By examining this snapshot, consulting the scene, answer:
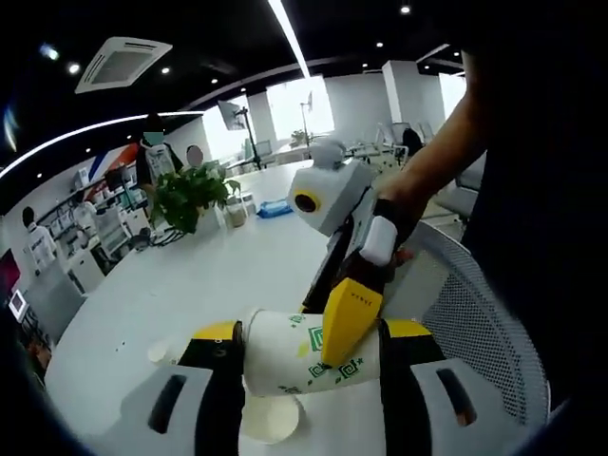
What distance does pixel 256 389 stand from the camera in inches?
3.27

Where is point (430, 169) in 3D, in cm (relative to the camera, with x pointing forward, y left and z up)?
(20.6, -14.9, 7.1)

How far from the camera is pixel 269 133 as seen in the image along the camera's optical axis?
5155 millimetres

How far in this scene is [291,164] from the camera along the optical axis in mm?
1820

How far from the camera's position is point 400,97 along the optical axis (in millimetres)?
3579

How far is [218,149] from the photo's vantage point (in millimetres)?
5215

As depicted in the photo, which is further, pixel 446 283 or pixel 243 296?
pixel 243 296

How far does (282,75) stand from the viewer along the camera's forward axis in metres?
4.249

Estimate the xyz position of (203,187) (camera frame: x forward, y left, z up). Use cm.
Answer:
(67.3, 39.3, 15.0)

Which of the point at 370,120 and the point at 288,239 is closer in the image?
the point at 288,239

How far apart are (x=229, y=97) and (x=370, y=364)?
6532 millimetres

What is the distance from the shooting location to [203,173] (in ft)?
2.285

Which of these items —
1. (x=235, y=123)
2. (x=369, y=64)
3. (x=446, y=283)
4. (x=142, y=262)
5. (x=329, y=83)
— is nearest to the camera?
(x=446, y=283)

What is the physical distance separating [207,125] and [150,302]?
245.02 inches

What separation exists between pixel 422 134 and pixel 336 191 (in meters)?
3.584

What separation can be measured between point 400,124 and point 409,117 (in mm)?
1999

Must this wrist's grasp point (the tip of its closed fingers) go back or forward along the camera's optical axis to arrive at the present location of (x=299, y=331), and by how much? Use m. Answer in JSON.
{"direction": "back", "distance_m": 0.021}

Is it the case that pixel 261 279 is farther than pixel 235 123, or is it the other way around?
pixel 235 123

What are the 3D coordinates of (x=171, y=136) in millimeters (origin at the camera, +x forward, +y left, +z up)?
(5101, 4620, 3074)

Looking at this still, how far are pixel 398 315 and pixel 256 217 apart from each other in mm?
683

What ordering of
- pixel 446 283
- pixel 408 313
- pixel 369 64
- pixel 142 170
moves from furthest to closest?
1. pixel 369 64
2. pixel 142 170
3. pixel 408 313
4. pixel 446 283

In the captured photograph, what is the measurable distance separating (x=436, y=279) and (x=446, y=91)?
5844 mm

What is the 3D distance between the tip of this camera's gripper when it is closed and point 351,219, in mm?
102

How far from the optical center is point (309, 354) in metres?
0.092

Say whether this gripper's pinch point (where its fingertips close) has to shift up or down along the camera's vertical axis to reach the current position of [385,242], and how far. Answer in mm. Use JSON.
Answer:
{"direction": "up", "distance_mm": 41}

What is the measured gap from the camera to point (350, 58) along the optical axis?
134.80 inches

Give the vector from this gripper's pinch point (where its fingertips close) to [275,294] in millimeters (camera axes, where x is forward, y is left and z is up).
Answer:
(294, 71, -96)
